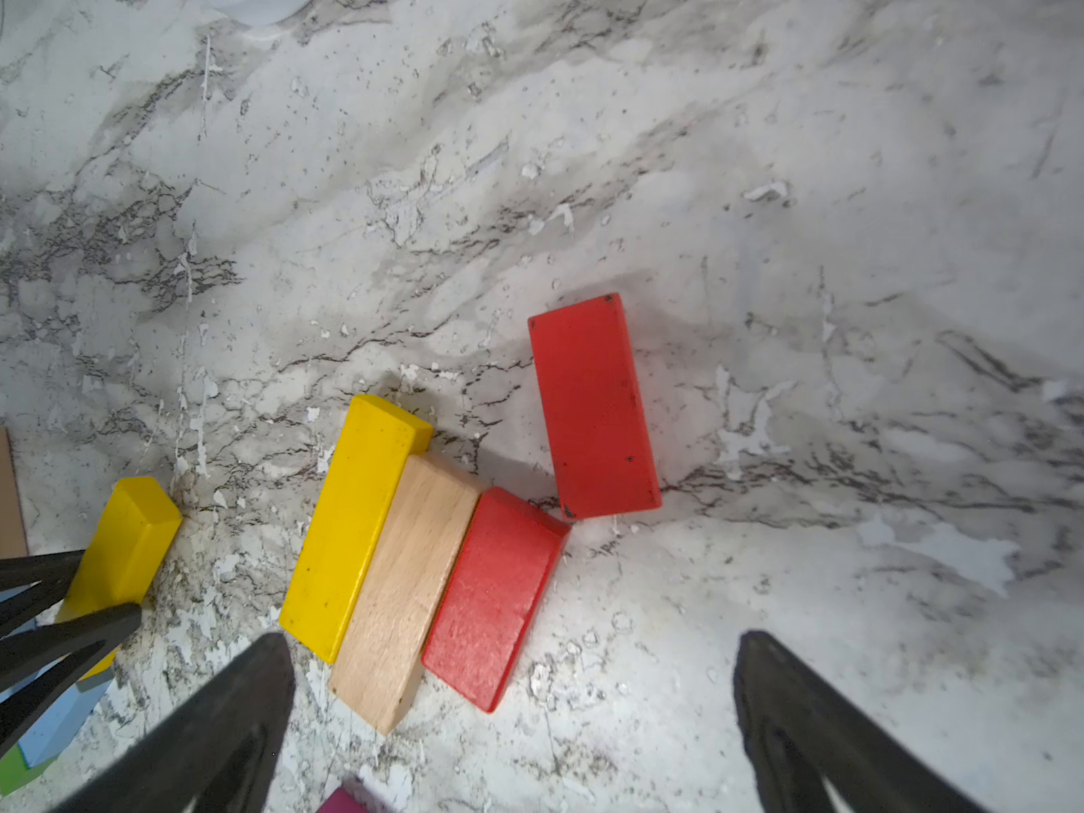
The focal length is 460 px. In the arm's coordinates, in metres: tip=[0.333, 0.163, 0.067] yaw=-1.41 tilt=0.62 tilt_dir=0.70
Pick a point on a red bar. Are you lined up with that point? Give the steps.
Red bar: pixel (513, 543)
Where the gripper would land, going straight down: (568, 575)
Error right in the picture ≈ -0.014 m
Error up in the picture ≈ 0.011 m
Picture right, in the arm's axes = (cos(yaw), sin(yaw)) = (cos(-1.41), sin(-1.41)) = (0.160, -0.987)
Picture up, in the arm's axes = (-sin(yaw), cos(yaw)) = (0.987, 0.160)
Move = error right · picture right + error up · picture up = -0.014 · (0.160, -0.987) + 0.011 · (0.987, 0.160) = (0.009, 0.016) m
Target = tip + move = (0.333, 0.163) + (0.009, 0.016) = (0.342, 0.179) m
Distance to move = √(0.009² + 0.016²) = 0.018 m
Lined up (within 0.02 m)? 0.018 < 0.02, so yes
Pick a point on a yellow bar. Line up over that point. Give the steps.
Yellow bar: pixel (383, 433)
Where the gripper would land, going straight down: (568, 575)
Error right in the picture ≈ -0.064 m
Error up in the picture ≈ 0.045 m
Picture right, in the arm's axes = (cos(yaw), sin(yaw)) = (cos(-1.41), sin(-1.41)) = (0.160, -0.987)
Picture up, in the arm's axes = (-sin(yaw), cos(yaw)) = (0.987, 0.160)
Move = error right · picture right + error up · picture up = -0.064 · (0.160, -0.987) + 0.045 · (0.987, 0.160) = (0.034, 0.070) m
Target = tip + move = (0.333, 0.163) + (0.034, 0.070) = (0.367, 0.233) m
Distance to move = √(0.034² + 0.070²) = 0.078 m
Lined up to begin with (within 0.02 m)? 0.078 ≥ 0.02, so no
